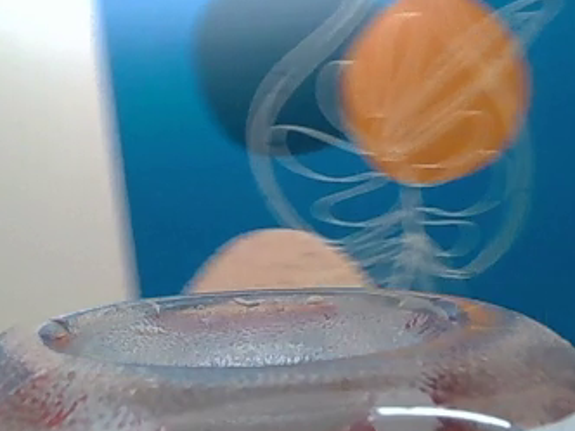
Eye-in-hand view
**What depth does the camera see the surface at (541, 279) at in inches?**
24.1 inches

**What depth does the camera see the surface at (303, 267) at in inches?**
22.1 inches

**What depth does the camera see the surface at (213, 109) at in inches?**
21.0 inches

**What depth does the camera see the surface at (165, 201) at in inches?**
20.9 inches

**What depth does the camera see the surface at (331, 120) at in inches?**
21.8 inches

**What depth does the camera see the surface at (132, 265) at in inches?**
20.9 inches

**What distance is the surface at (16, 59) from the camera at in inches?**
19.6 inches

